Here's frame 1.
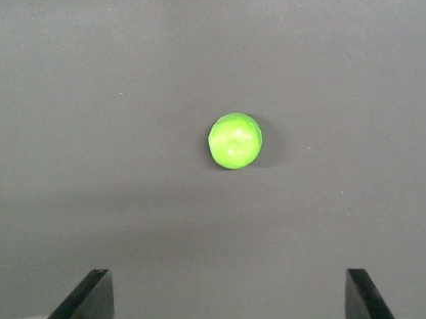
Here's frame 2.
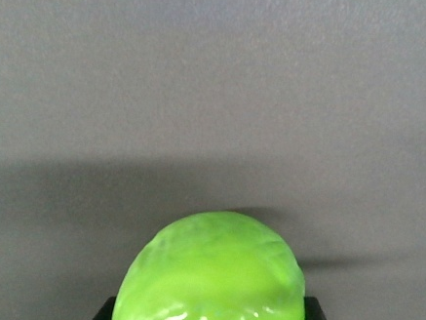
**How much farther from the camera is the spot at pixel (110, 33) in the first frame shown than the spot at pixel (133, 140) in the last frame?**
410 millimetres

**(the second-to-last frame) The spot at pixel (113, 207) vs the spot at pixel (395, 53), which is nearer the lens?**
The spot at pixel (395, 53)

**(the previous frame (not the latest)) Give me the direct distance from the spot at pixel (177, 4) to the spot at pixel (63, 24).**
Approximately 168 millimetres

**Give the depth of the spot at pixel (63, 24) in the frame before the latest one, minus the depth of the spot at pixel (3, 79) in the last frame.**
416 millimetres

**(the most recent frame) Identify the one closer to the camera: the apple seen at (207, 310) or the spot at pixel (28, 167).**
The apple seen at (207, 310)

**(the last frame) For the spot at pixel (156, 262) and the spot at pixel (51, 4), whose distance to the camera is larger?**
The spot at pixel (51, 4)

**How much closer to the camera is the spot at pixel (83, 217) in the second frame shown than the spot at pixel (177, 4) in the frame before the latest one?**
383 millimetres

